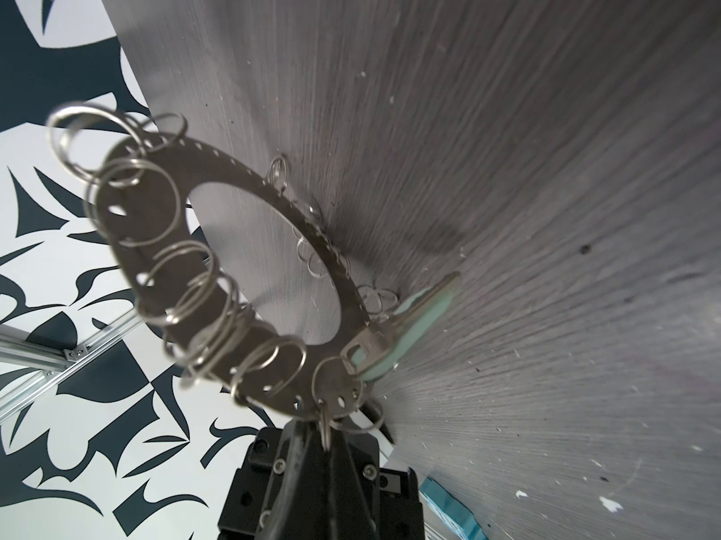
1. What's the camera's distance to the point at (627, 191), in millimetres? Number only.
77
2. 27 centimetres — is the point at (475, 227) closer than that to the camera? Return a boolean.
true
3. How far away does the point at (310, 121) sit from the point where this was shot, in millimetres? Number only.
145
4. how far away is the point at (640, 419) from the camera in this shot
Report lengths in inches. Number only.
4
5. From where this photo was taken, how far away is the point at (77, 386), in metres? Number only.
0.63
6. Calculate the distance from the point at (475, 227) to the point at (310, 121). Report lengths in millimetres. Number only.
90
